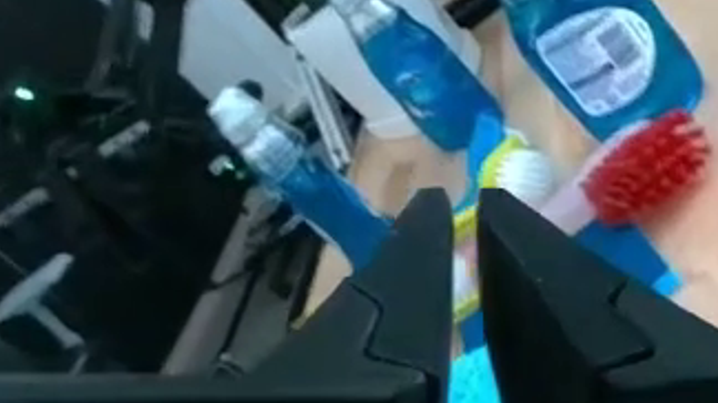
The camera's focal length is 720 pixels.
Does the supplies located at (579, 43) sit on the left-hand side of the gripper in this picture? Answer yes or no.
no
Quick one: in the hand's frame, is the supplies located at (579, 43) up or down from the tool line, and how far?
The gripper should go 2 inches down.
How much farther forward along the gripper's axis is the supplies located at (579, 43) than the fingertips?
11 inches along the approach axis.
